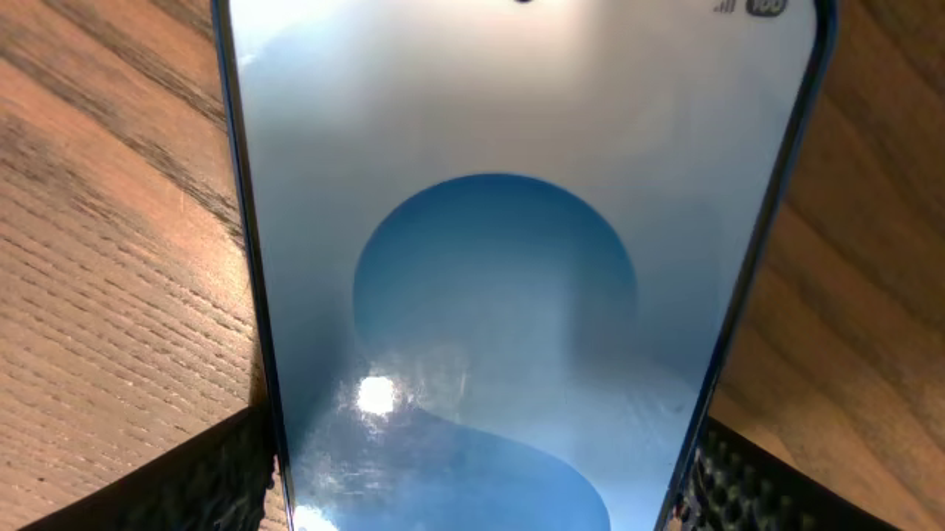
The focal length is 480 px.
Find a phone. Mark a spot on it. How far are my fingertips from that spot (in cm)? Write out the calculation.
Where the fingertips would meet: pixel (471, 435), depth ≈ 9.5 cm
Phone: pixel (513, 157), depth ≈ 6.7 cm
Ahead = object depth − fingertip depth = 6.7 − 9.5 = -2.8 cm
Right of the fingertips ≈ 0.6 cm
Down from the fingertips ≈ -4.9 cm
Distance = √(ahead² + right² + down²) = √((-2.8)² + 0.6² + (-4.9)²) = 5.7 cm
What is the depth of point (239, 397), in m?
0.092
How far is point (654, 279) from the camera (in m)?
0.074
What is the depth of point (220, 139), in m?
0.072
